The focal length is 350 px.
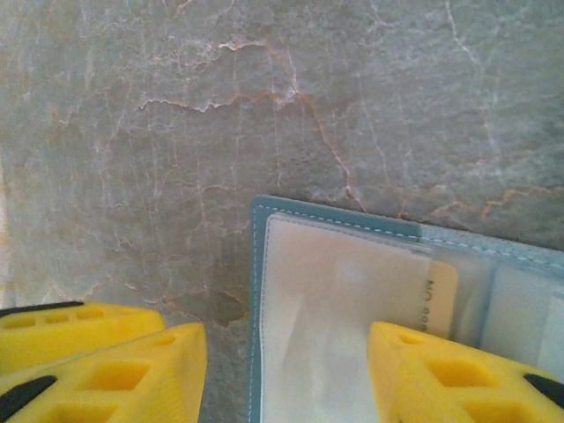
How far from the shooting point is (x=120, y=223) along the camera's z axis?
0.663ft

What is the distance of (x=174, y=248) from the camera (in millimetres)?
167

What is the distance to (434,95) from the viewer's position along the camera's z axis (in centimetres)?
8.3

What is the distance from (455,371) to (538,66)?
0.213 feet

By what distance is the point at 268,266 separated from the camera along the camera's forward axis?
123 millimetres

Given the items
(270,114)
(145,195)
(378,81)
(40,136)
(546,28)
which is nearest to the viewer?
(546,28)

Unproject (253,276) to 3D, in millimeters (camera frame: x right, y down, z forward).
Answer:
(-12, 26, 131)

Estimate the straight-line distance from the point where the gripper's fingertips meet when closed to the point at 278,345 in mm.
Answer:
35

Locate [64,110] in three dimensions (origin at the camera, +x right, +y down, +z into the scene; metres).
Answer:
(-0.153, -0.068, 0.236)

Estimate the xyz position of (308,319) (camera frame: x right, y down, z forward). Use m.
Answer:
(0.008, 0.036, 0.113)

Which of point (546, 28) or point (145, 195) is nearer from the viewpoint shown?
point (546, 28)

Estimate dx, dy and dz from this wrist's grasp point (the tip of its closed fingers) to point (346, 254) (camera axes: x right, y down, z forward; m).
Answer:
(0.018, -0.022, 0.008)

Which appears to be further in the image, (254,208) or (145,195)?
(145,195)

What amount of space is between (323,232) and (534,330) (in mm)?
56

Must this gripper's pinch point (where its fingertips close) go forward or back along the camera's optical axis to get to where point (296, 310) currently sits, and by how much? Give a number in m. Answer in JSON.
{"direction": "forward", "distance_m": 0.023}

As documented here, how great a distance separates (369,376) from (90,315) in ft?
0.380

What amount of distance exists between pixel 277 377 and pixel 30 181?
0.307 metres

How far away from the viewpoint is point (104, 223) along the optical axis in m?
0.217

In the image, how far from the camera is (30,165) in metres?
0.305

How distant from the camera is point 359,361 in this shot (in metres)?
0.103

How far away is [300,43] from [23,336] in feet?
0.451

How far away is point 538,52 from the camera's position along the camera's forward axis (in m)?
0.069

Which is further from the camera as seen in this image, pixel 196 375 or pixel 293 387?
pixel 293 387

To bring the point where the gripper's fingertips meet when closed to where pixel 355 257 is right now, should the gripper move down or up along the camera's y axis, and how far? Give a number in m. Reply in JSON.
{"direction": "up", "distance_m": 0.021}

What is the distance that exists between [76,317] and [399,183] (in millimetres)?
133

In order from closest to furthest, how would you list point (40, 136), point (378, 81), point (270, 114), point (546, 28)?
point (546, 28)
point (378, 81)
point (270, 114)
point (40, 136)

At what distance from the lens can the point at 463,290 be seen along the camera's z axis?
81mm
